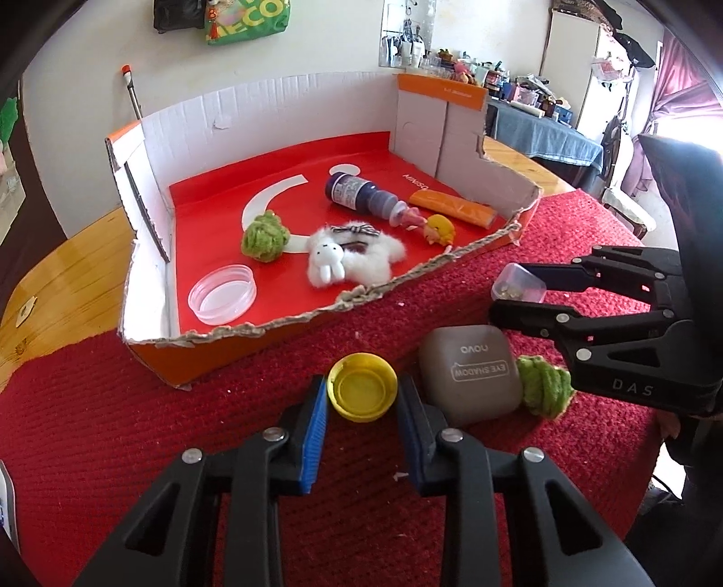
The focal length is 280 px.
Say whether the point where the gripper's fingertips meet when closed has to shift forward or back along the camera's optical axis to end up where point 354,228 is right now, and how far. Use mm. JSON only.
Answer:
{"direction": "forward", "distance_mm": 41}

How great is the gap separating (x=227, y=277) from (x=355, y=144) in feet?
0.75

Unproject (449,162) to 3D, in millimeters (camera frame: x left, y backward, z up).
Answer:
(-89, -243, 154)

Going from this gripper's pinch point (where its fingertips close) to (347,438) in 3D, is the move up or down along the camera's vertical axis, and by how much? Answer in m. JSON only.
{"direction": "down", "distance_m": 0.021}

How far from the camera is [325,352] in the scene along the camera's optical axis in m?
0.14

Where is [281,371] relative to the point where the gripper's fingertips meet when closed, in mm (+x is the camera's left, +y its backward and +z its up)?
(40, -2, 6)

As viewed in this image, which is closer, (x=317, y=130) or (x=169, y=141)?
(x=169, y=141)

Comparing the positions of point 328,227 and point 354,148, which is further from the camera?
point 354,148

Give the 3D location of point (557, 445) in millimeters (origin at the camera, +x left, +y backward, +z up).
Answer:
(-105, -109, -71)

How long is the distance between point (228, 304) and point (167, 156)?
0.606 feet

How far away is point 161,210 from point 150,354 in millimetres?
172

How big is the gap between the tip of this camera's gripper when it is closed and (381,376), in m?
0.01

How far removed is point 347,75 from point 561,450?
36.5 cm

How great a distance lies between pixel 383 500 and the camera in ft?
0.32

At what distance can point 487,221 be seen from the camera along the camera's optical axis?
191 millimetres

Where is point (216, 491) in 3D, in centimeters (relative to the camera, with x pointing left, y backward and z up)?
(4.3, -6.2, -5.3)

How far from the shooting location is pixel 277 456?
0.07 m

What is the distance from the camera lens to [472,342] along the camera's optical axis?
128 mm

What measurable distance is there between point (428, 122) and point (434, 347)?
0.25 m

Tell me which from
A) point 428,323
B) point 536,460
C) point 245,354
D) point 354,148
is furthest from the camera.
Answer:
point 354,148

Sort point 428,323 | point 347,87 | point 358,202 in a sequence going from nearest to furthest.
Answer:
point 428,323 < point 358,202 < point 347,87

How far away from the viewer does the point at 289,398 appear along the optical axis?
125 millimetres

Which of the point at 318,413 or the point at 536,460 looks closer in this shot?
the point at 536,460

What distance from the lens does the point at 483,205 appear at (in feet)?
0.73

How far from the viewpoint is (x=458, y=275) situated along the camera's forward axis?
18.0cm

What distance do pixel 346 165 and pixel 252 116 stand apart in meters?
0.12

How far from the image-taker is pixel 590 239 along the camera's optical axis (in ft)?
0.77
